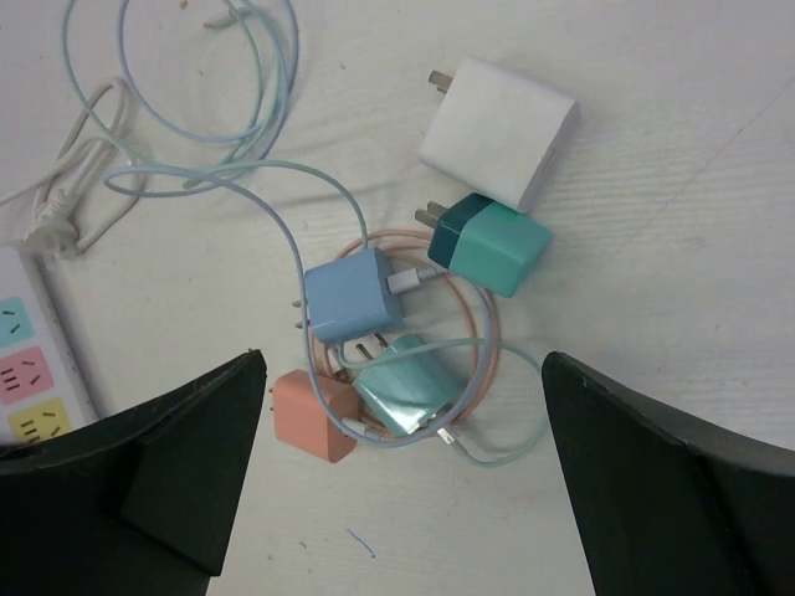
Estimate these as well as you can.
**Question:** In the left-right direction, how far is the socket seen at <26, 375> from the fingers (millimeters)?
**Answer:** Roughly 287 mm to the left.

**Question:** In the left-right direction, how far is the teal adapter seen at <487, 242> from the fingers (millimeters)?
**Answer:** Roughly 36 mm to the right.

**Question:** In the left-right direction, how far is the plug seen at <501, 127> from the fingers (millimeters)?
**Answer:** Roughly 43 mm to the right.

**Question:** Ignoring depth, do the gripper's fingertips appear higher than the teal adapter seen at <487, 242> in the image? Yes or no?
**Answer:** No.

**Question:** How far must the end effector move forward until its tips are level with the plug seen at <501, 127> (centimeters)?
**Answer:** Still 11.6 cm.

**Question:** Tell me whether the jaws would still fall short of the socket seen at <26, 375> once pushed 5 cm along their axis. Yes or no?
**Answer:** yes

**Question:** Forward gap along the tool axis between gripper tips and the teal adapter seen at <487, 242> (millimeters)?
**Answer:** Something like 77 mm.

